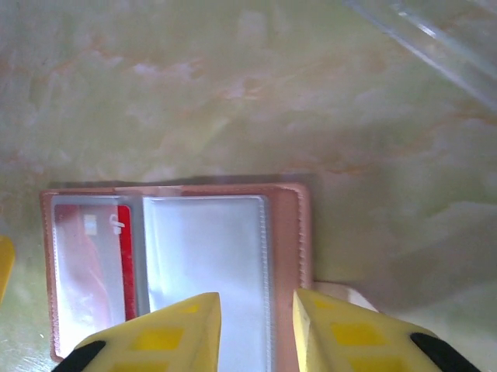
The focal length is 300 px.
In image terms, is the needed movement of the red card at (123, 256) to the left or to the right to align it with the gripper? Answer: right
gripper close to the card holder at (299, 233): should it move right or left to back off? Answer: left
